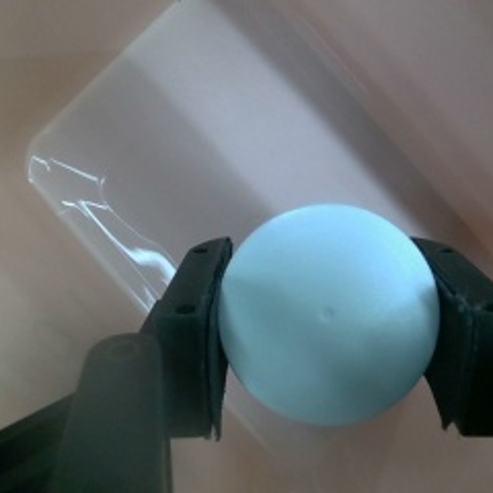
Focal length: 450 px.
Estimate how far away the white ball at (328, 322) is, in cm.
8.5
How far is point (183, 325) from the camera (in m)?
0.073
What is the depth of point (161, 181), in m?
0.211
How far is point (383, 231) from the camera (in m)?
0.087
